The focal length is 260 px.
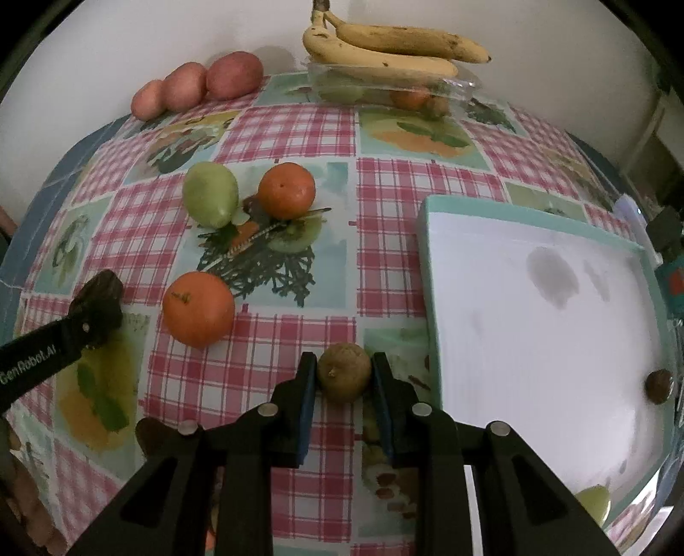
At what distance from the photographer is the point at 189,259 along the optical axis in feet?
0.51

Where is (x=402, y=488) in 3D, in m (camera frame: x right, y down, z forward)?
(0.031, 0.097, 0.102)

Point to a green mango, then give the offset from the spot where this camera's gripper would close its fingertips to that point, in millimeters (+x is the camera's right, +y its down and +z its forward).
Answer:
(210,193), offset (-81, -97, 9)

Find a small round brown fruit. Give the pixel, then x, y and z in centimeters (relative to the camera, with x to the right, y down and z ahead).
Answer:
[344, 371], at (0.2, 3.2, 10.4)

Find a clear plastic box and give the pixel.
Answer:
(458, 87)

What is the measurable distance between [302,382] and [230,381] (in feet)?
0.18

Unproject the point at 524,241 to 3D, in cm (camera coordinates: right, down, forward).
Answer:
(13.7, -3.9, 15.8)

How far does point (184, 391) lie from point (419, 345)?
13.1 centimetres

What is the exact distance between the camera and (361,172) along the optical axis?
18.0cm

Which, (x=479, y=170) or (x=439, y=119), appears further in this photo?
(x=439, y=119)

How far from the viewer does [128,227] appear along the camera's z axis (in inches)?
6.58

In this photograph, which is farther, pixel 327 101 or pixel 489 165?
pixel 327 101

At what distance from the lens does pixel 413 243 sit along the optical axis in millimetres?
158

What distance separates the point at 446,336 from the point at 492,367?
0.03m

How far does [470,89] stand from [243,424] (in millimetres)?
313

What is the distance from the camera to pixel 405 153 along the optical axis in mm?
188

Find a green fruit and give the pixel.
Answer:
(594, 505)

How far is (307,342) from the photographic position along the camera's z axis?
133mm

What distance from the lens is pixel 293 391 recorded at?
0.09m

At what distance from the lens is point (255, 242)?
0.521 ft
